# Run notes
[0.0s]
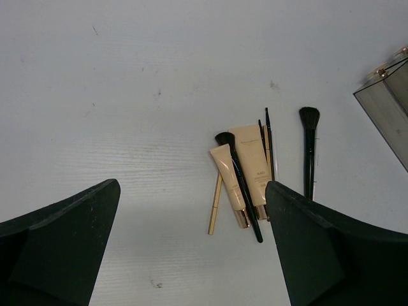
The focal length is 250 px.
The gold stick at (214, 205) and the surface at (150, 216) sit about 9.5 cm from each other.
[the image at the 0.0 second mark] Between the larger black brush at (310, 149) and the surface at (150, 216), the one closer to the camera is the surface at (150, 216).
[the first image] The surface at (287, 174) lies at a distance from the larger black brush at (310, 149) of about 5.8 cm.
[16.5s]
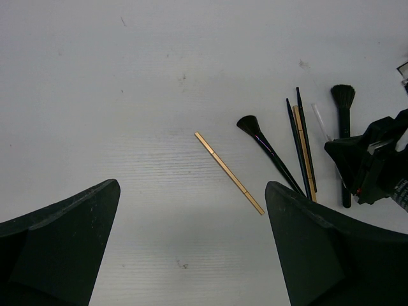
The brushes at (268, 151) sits 36.7 cm from the camera.
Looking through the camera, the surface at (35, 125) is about 36.0 cm away.
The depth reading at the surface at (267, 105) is 38.4 cm.
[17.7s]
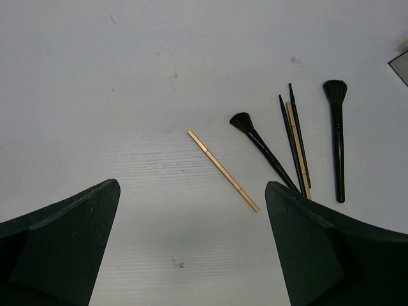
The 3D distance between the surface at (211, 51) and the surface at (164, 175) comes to 20.6 cm.
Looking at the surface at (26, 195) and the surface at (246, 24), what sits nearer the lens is the surface at (26, 195).
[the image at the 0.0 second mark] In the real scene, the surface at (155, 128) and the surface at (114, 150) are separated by 6.8 cm, point to point.
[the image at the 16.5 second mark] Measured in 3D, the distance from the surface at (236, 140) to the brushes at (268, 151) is 4.9 cm.
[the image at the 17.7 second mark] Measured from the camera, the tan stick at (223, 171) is 35.9 cm away.
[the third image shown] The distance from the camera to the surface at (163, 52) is 38.4 cm.
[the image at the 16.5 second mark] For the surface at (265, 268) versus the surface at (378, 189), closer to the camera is the surface at (378, 189).
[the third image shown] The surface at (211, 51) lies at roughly 38.9 cm from the camera.
